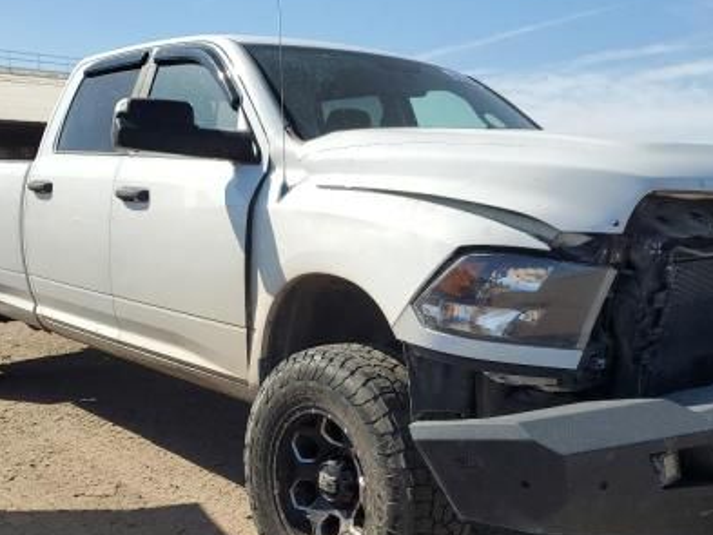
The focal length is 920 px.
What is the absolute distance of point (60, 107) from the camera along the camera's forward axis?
5222 mm

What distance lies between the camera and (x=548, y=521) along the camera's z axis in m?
2.36

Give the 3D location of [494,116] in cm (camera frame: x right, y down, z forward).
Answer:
(67, -73, 447)

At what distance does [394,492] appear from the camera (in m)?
2.67

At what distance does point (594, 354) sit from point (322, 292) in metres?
1.16

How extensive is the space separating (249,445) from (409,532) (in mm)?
767

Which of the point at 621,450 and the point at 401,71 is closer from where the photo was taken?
the point at 621,450

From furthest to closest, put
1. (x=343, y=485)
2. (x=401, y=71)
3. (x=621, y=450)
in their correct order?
(x=401, y=71) → (x=343, y=485) → (x=621, y=450)

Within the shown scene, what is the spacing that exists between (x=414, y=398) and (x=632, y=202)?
83 centimetres

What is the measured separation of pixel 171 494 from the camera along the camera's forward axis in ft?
13.7

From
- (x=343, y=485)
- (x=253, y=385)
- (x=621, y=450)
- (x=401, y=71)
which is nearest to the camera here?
(x=621, y=450)

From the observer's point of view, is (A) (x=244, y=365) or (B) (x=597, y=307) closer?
(B) (x=597, y=307)

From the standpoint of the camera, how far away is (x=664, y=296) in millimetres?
2589

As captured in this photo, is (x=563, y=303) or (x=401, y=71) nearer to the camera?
(x=563, y=303)

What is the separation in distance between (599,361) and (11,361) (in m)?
5.54

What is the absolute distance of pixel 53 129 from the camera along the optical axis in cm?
518

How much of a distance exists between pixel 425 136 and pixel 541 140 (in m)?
0.41

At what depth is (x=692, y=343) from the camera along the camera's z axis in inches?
108

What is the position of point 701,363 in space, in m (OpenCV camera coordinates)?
(1.07, 0.30, 2.80)

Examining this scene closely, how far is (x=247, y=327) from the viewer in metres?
3.47

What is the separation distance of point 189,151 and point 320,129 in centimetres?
53

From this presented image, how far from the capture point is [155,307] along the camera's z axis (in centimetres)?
399

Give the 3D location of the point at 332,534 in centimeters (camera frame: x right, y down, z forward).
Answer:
(-8, 89, 304)
